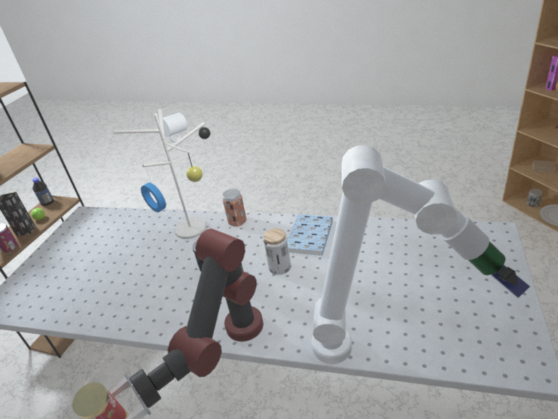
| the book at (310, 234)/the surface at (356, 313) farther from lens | the book at (310, 234) |
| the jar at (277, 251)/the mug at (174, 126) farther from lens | the mug |
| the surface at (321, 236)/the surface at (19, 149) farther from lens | the surface at (19, 149) |
